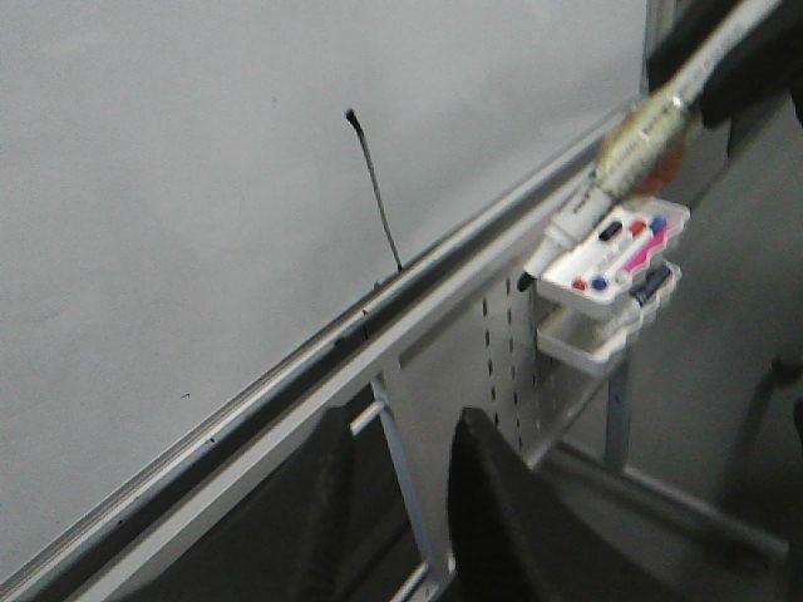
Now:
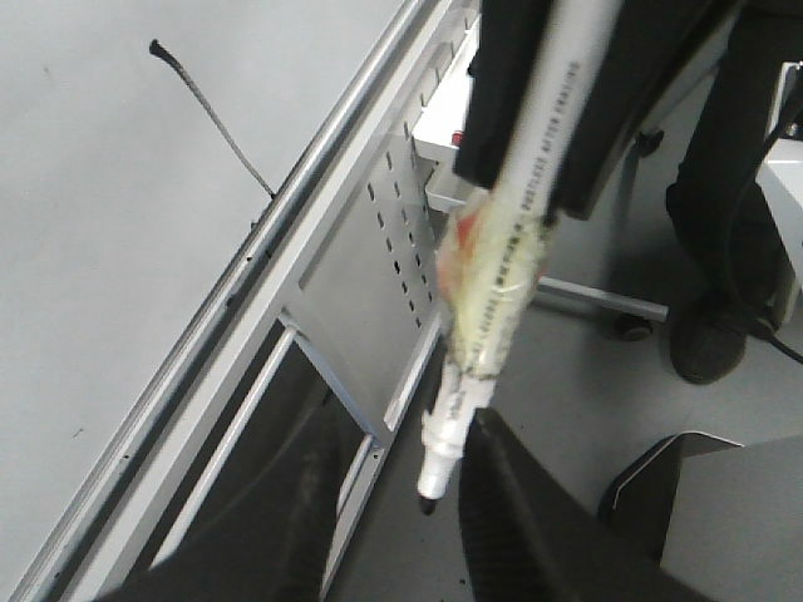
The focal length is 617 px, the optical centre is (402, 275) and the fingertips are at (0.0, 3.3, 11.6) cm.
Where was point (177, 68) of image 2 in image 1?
[360, 135]
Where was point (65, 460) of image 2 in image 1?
[168, 414]
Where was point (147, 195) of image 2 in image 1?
[306, 216]
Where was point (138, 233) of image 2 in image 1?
[290, 244]
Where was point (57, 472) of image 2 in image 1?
[158, 420]
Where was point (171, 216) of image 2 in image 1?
[317, 242]
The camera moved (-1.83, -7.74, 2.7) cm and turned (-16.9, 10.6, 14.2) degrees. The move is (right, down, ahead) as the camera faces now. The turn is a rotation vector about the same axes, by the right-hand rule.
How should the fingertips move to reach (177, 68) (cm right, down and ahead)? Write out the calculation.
In image 1: (360, 135)
Lens distortion: small
Corrected for the turn = (360, 135) rotated by (16.9, -10.6, -14.2) degrees = (166, -52)
Parallax in y = -52 - 68 = -120 px
Pixels from centre = -52 - 275 = -327 px
Depth = (focal length × move down - pixels from centre × move ahead) / parallax = (617 × (-7.74) - (-327) × 2.7) / (-120) = (-4775.58 - (-882.9)) / (-120) = -3892.68 / (-120) = 32.4 cm
Right of the camera ≈ -11.7 cm
Down from the camera ≈ -10.8 cm
From the fingertips = (right, down, depth) - fingertips = (-11.7, -10.8, 32.4) - (0.0, 3.3, 11.6) = (-11.7, -14.1, 20.8) cm
Between the fingers? no
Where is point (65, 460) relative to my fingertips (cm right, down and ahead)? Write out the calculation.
In image 1: (168, 414)
Lens distortion: small
Corrected for the turn = (168, 414) rotated by (16.9, -10.6, -14.2) degrees = (61, 305)
Parallax in y = 305 - 460 = -155 px
Pixels from centre = 305 - 275 = 30 px
Depth = (focal length × move down - pixels from centre × move ahead) / parallax = (617 × (-7.74) - 30 × 2.7) / (-155) = (-4775.58 - 81) / (-155) = -4856.58 / (-155) = 31.3 cm
Right of the camera ≈ -16.8 cm
Down from the camera ≈ 9.3 cm
From the fingertips = (right, down, depth) - fingertips = (-16.8, 9.3, 31.3) - (0.0, 3.3, 11.6) = (-16.8, 6.0, 19.7) cm
Between the fingers? no
